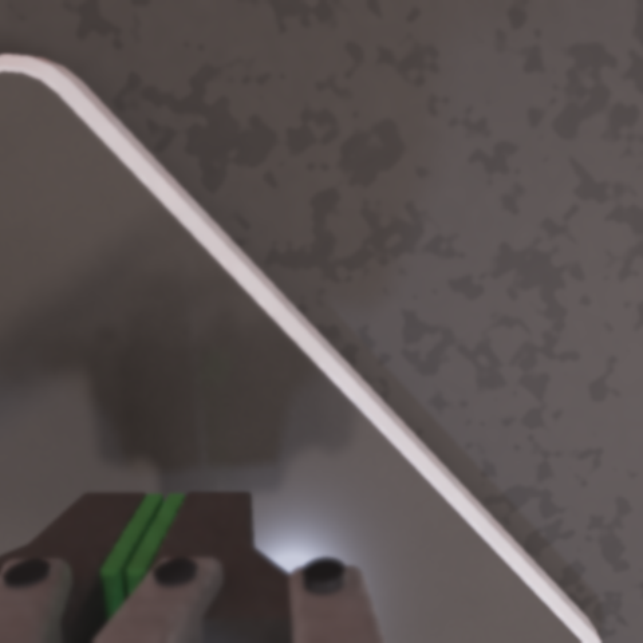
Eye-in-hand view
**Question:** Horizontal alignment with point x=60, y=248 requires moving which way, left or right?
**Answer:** left

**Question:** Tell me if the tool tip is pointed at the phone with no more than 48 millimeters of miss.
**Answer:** Yes.

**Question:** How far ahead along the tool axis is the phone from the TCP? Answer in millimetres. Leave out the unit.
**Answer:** 19

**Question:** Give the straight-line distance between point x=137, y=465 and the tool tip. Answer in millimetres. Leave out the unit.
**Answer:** 22

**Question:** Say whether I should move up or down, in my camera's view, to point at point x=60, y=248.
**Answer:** up

